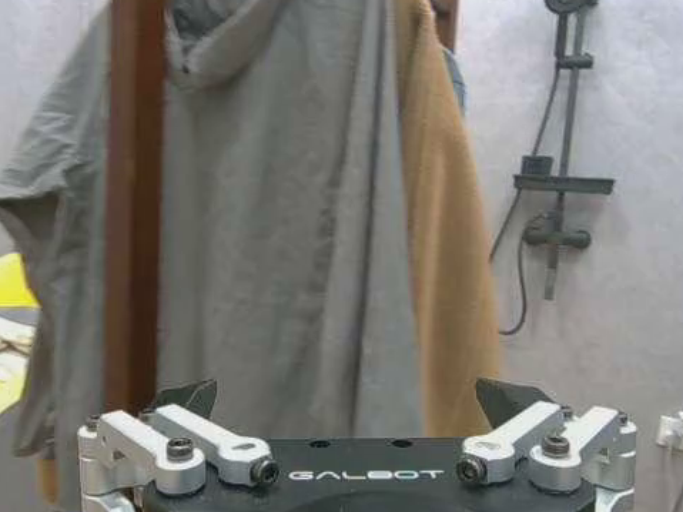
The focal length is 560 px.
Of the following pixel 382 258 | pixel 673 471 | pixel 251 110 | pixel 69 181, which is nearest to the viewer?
pixel 382 258

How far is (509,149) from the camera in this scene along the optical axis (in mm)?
1831

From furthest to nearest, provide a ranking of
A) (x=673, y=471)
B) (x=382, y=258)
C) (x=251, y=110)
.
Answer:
(x=673, y=471) > (x=251, y=110) > (x=382, y=258)

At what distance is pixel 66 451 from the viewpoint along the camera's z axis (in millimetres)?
633

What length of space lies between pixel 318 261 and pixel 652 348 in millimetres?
1573

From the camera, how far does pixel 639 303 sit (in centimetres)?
172.3

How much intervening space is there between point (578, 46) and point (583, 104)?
0.173 metres

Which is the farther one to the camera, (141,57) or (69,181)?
(69,181)

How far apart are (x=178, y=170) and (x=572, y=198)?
1491mm

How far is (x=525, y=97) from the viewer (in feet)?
5.921

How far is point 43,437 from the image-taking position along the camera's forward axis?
0.732 metres

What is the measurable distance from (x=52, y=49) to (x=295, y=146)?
90.21 inches

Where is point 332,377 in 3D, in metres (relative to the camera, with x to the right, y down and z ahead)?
(-0.007, 0.091, 0.421)

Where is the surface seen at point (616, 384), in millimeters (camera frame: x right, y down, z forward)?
(848, 397, 1758)

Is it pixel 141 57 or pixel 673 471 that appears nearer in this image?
pixel 141 57

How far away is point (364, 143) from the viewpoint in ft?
1.427

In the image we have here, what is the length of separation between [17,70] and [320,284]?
2227 millimetres

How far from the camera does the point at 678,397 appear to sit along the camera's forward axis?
170.2 cm

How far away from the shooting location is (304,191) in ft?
1.634

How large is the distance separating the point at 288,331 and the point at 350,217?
0.138 meters

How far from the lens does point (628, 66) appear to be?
5.573 ft

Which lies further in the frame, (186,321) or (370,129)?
(186,321)

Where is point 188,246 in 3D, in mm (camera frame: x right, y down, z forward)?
(-157, -10, 574)
